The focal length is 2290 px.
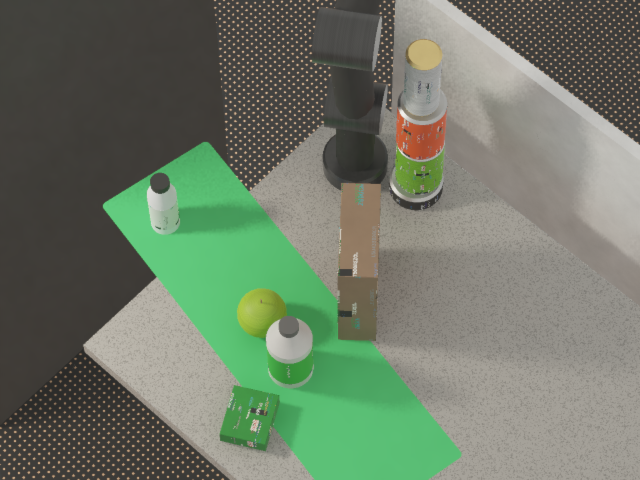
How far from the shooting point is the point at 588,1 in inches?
188.85

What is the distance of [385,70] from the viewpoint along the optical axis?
15.485 ft

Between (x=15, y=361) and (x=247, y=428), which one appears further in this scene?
(x=15, y=361)

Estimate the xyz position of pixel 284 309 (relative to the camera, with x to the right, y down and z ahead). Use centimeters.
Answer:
(-5.4, 10.5, 345.7)

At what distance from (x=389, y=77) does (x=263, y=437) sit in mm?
1486

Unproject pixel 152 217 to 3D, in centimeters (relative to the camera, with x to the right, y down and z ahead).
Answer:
(-25.9, -3.5, 354.4)

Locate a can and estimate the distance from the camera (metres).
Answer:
(422, 77), 3.279 metres

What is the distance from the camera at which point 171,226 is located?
140.16 inches

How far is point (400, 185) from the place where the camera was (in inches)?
140.38

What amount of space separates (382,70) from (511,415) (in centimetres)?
144.0

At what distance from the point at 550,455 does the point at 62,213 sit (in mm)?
1050

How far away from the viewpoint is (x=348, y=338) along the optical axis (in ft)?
11.423

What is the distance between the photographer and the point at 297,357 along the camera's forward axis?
336.1 centimetres

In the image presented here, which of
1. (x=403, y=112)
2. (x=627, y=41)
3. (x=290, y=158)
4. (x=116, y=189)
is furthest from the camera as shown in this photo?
(x=627, y=41)

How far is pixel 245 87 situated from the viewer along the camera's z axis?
15.431 ft

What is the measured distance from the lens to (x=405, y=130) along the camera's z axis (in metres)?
3.408

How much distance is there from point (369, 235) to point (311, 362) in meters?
0.225

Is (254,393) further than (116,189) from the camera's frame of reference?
No
